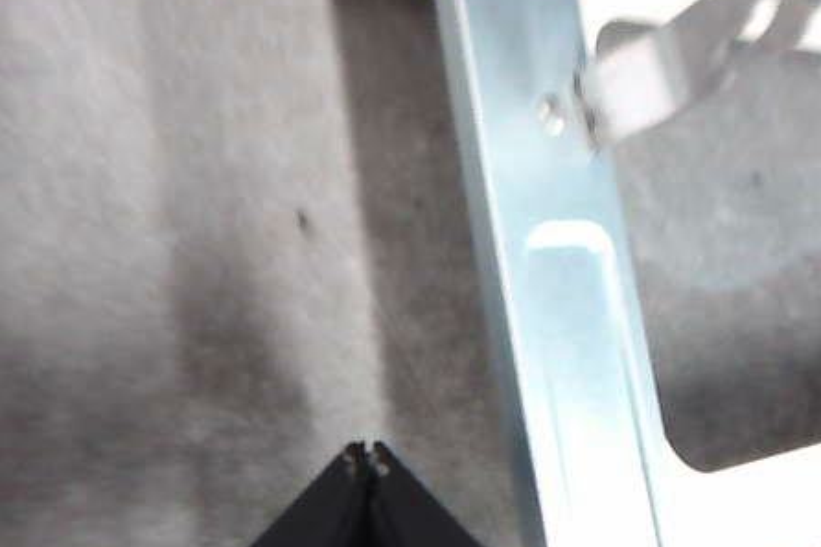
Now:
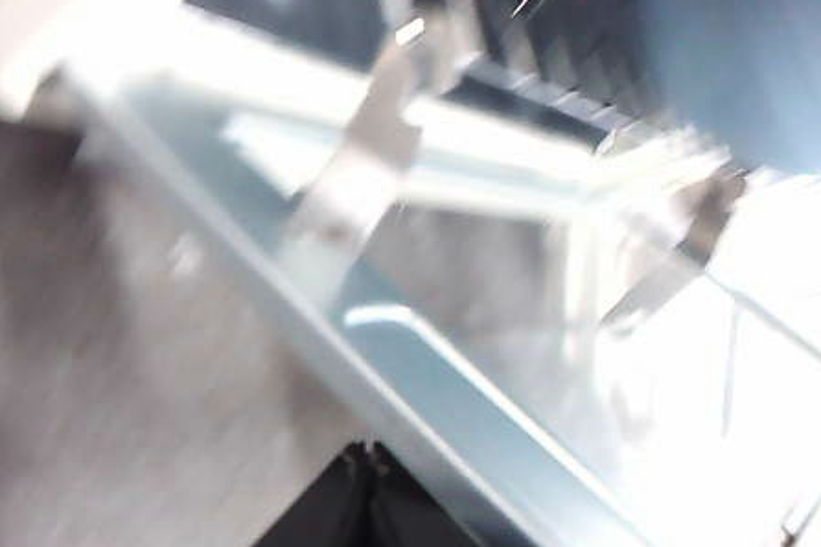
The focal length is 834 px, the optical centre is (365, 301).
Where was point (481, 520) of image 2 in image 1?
moved
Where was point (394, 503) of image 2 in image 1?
on the gripper
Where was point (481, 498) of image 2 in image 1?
moved
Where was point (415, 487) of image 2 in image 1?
on the gripper
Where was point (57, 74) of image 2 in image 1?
out of view
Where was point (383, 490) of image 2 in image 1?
on the gripper
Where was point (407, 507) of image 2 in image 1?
on the gripper
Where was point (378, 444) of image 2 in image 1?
on the gripper
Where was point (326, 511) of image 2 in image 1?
on the gripper
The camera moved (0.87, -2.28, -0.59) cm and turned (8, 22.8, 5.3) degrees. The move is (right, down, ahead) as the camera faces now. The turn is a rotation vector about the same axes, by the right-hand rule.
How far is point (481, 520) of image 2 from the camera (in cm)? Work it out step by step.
In image 1: it moved, so can't triangulate
Estimated depth ≈ 11.2 cm
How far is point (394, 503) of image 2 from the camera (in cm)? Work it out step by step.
In image 1: it moves with the camera, so can't triangulate
Estimated depth ≈ 10.6 cm
